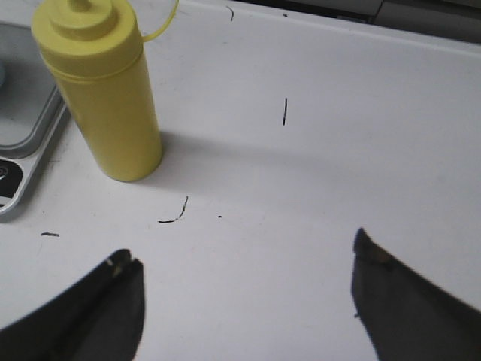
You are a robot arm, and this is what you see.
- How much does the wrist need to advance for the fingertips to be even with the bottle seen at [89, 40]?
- 0.130 meters or so.
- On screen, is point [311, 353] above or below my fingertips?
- Point [311, 353] appears below the fingertips in the 2D image.
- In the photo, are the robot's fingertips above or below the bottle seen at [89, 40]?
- In the photo, the robot's fingertips are below the bottle seen at [89, 40].
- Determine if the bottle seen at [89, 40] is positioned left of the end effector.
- yes
